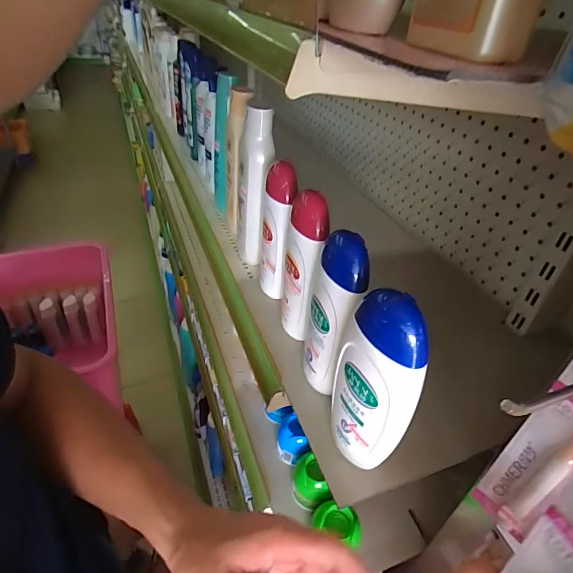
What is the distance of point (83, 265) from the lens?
117.5 centimetres

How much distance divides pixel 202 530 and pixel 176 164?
72.7cm

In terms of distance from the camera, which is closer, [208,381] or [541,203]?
[541,203]

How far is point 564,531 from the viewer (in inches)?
7.81

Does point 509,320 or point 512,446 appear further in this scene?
point 509,320

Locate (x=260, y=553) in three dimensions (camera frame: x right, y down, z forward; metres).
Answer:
(-0.017, 0.181, 0.270)

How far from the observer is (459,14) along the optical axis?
16.9 cm

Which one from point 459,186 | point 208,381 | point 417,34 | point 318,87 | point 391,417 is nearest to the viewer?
point 417,34

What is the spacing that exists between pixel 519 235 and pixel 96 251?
1.08 m

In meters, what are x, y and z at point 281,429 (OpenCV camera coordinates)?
(-0.008, 0.225, 0.624)

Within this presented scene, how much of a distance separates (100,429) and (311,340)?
0.21 metres

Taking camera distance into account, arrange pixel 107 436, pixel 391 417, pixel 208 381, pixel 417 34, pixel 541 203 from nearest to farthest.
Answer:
pixel 417 34 → pixel 391 417 → pixel 107 436 → pixel 541 203 → pixel 208 381

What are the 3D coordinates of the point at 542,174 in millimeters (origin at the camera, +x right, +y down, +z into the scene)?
(309, -135, 480)

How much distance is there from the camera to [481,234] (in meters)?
0.58

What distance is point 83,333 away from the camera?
116.3 centimetres

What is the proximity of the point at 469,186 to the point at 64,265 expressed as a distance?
1094mm

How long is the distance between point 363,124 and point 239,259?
39.4 cm

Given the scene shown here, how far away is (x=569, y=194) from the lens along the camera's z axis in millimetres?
448

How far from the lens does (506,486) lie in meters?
0.33

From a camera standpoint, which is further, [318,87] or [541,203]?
[541,203]

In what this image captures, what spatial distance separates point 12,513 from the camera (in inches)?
10.00

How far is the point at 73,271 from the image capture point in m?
1.18

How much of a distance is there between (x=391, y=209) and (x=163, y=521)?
0.63 meters
